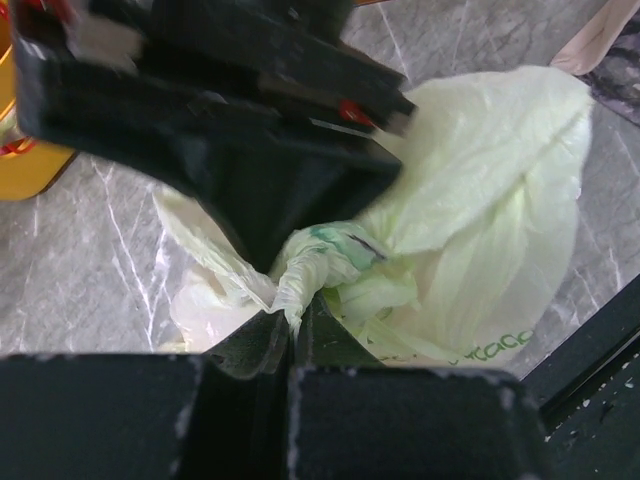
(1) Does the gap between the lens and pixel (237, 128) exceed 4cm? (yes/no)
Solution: yes
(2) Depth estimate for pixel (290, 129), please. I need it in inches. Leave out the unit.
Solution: 4.0
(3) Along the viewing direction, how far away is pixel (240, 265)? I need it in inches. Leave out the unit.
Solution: 5.6
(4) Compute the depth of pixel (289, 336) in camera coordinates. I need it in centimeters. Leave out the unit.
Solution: 9.3
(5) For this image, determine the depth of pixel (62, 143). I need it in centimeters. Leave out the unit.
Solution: 7.0
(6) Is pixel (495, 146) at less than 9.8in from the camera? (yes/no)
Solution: yes
